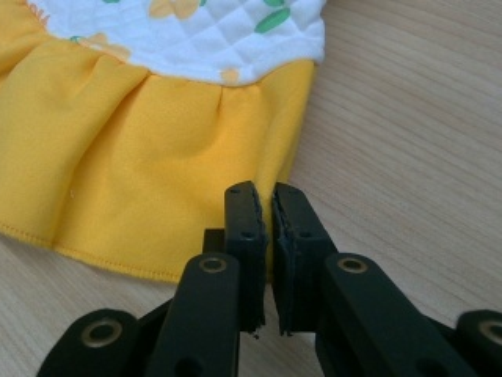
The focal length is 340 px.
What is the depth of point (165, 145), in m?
0.112
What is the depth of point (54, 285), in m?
0.112
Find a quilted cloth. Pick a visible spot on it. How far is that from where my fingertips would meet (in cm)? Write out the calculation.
Where the fingertips would meet: pixel (258, 214), depth ≈ 11.2 cm
Quilted cloth: pixel (212, 41), depth ≈ 13.5 cm
Ahead = object depth - fingertip depth = 13.5 - 11.2 = 2.3 cm
Right of the fingertips ≈ -1.6 cm
Down from the fingertips ≈ -6.7 cm
Straight-line distance = √(ahead² + right² + down²) = √(2.3² + (-1.6)² + (-6.7)²) = 7.3 cm
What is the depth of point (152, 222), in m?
0.099
